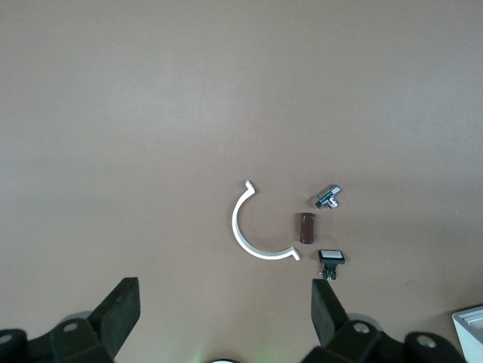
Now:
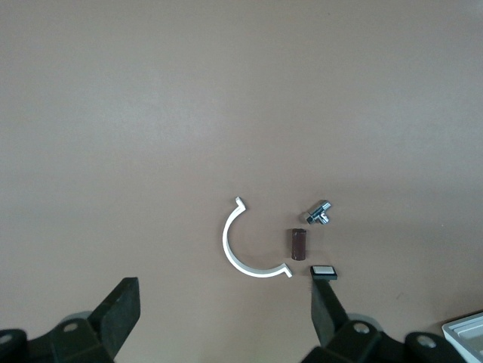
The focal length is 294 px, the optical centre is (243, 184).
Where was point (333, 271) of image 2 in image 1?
[341, 256]
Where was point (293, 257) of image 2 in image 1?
[301, 241]
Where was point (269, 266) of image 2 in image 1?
[278, 249]
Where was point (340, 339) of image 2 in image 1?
on the gripper
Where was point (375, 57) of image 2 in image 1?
[390, 39]
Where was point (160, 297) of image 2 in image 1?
[172, 275]
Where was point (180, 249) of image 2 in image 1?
[191, 230]
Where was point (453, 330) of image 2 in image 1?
[464, 319]
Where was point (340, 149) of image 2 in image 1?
[351, 133]
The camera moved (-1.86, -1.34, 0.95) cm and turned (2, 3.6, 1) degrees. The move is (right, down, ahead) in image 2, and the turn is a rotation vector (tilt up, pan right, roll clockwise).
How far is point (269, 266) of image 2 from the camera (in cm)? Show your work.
In image 1: (278, 249)
Lens distortion: small
Corrected for the turn = (278, 249) rotated by (-2, -3.6, -1) degrees = (261, 259)
Parallax in x = 261 - 269 = -8 px, too small to triangulate
Depth ≈ 63.6 cm
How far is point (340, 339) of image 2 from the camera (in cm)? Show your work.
In image 1: it moves with the camera, so can't triangulate
Depth ≈ 10.0 cm
